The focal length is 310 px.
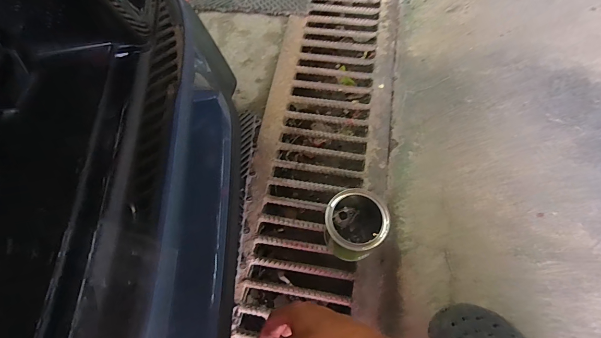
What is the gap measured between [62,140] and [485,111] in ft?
2.592

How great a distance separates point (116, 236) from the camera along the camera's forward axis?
0.638 feet

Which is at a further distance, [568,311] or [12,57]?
[568,311]

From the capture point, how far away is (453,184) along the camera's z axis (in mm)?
658

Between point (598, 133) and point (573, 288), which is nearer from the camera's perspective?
point (573, 288)

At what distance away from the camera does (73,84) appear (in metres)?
0.243

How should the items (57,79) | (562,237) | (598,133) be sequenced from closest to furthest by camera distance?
(57,79)
(562,237)
(598,133)

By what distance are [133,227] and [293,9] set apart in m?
0.918

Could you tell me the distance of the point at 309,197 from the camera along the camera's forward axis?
81.0 cm

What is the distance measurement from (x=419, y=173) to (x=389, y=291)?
260 millimetres

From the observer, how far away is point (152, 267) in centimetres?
23.9

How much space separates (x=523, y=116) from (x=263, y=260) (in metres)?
0.660

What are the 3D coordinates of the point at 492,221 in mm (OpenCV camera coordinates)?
(377, 103, 612)

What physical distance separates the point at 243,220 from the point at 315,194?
21.2 cm

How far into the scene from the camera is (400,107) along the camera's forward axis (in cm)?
78.9

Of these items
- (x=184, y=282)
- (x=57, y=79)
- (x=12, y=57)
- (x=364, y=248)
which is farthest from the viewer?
(x=364, y=248)

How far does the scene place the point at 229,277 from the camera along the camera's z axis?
1.416 feet

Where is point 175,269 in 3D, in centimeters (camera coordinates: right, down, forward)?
(-11.7, 9.3, 28.9)

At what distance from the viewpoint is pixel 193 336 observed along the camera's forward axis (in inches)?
14.35

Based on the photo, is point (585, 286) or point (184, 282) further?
point (585, 286)

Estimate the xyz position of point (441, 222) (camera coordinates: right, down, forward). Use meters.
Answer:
(0.286, 0.109, 0.633)

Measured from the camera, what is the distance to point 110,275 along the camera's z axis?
186 mm

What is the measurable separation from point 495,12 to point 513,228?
0.598 metres
